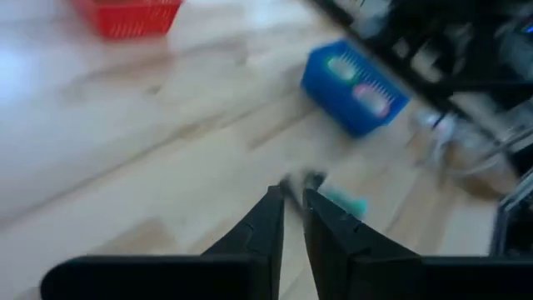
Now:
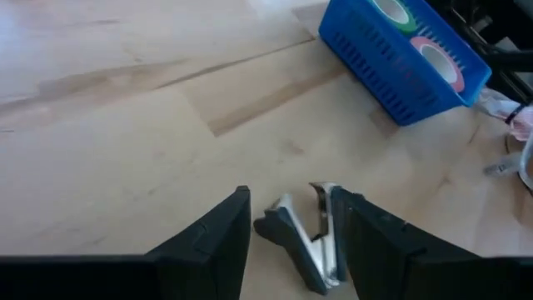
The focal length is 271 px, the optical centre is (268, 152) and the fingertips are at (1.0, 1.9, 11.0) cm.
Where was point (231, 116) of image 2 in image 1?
[255, 140]
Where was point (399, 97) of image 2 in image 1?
[351, 122]
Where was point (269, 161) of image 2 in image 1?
[279, 164]
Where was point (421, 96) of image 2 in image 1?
[362, 120]
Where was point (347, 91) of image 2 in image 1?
[321, 120]
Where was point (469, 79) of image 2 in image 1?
[393, 107]
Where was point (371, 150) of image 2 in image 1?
[339, 154]
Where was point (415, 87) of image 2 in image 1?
[358, 115]
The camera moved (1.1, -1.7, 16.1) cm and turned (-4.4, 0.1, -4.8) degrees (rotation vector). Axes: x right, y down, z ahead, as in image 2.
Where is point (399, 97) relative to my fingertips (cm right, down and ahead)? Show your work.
In image 1: (351, 122)
Lens distortion: small
Corrected for the turn = (351, 122) rotated by (4.4, -0.1, 4.8) degrees = (354, 108)
Parallax in x = 354 − 399 = -45 px
Pixels from centre = 354 − 268 = 86 px
Depth = (focal length × move right − pixels from centre × move ahead) / parallax = (271 × 1.1 − 86 × 16.1) / (-45) = (298.1 − 1384.6) / (-45) = -1086.5 / (-45) = 24.1 cm
Right of the camera = (x − centre x) × depth / focal length = (399 − 268) × 24.1 / 271 = 11.6 cm
Down from the camera = (y − centre y) × depth / focal length = (97 − 152) × 24.1 / 271 = -4.9 cm
Offset = (right, down, depth) − fingertips = (11.6, -4.9, 24.1) − (1.0, 1.9, 11.0) = (10.6, -6.8, 13.1) cm
Would closing now pinch that exact spot? no
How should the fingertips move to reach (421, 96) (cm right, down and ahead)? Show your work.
In image 1: (362, 120)
Lens distortion: small
Corrected for the turn = (362, 120) rotated by (4.4, -0.1, 4.8) degrees = (366, 107)
Parallax in x = 366 − 421 = -55 px
Pixels from centre = 366 − 268 = 98 px
Depth = (focal length × move right − pixels from centre × move ahead) / parallax = (271 × 1.1 − 98 × 16.1) / (-55) = (298.1 − 1577.8) / (-55) = -1279.7 / (-55) = 23.3 cm
Right of the camera ≈ 13.3 cm
Down from the camera ≈ -4.9 cm
Offset = (right, down, depth) − fingertips = (13.3, -4.9, 23.3) − (1.0, 1.9, 11.0) = (12.3, -6.8, 12.3) cm
Would closing now pinch that exact spot? no
